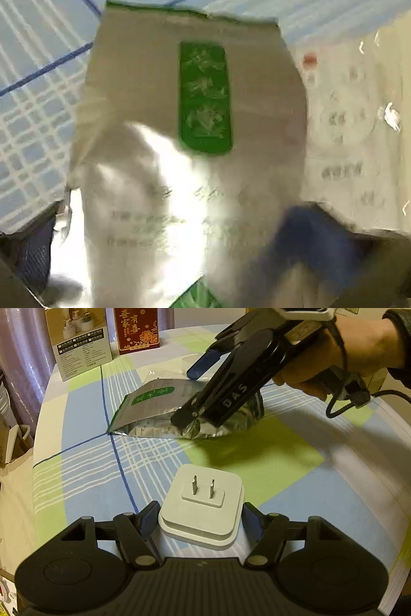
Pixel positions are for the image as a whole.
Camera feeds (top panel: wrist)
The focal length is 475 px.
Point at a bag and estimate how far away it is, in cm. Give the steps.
Pixel: (188, 141)
Endpoints: (70, 172), (303, 174)
Apparent size = sqrt((303 - 70)^2 + (174 - 172)^2) = 233 px
Physical size: about 5.9 cm
Distance = focal length * physical size / apparent size = 475 * 5.9 / 233 = 12.0 cm
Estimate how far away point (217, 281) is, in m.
0.102
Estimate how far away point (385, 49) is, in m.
0.214
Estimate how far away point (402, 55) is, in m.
0.212
